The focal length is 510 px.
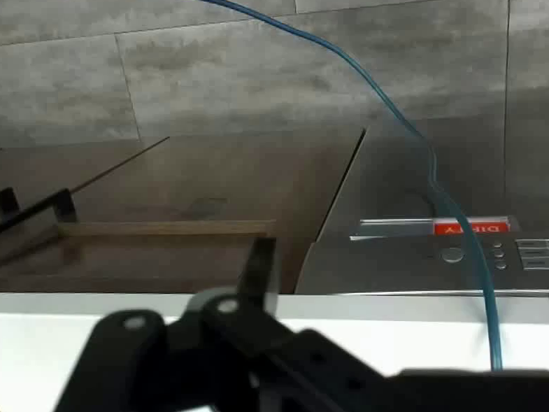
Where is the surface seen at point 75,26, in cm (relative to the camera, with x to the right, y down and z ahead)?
(-47.7, -43.6, 129.6)

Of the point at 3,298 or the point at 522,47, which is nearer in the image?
the point at 3,298

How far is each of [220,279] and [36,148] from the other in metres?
0.965

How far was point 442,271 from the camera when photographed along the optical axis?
0.449 m

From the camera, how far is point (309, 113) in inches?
47.51

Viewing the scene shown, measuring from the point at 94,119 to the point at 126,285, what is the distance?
928 millimetres

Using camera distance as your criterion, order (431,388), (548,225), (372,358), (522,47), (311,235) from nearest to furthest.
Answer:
(431,388), (372,358), (548,225), (311,235), (522,47)

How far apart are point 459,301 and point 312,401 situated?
0.355 m

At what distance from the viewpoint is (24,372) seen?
0.540m

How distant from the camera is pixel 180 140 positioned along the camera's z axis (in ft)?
4.010

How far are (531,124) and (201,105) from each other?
0.752 meters

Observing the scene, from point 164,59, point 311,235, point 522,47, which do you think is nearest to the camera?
point 311,235

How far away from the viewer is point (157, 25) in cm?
123.6

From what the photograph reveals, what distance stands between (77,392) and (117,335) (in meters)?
0.016

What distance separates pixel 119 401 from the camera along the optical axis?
88 millimetres

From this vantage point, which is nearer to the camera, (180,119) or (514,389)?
(514,389)

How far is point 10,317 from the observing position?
51.4 cm

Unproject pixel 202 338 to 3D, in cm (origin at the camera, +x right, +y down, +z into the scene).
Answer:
(-1.5, 2.9, 11.2)

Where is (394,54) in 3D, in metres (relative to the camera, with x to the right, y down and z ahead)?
(0.258, -0.327, 1.091)

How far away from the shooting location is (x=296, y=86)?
119.3cm

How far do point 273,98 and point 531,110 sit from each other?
573 millimetres

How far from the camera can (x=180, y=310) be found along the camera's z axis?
18.02 inches
